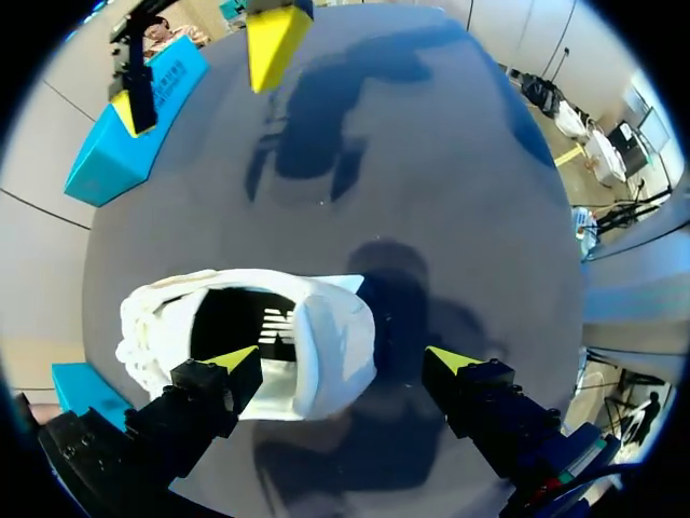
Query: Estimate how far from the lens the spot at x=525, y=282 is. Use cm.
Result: I'd estimate 17 centimeters.
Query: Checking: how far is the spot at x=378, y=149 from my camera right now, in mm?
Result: Close to 214 millimeters.
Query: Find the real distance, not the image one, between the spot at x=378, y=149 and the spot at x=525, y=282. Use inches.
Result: Estimated: 8 inches.
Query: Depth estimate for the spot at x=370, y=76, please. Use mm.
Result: Estimated at 240 millimeters.
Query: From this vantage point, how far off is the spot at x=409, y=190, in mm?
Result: Roughly 201 millimeters.
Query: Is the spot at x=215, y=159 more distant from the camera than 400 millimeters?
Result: no
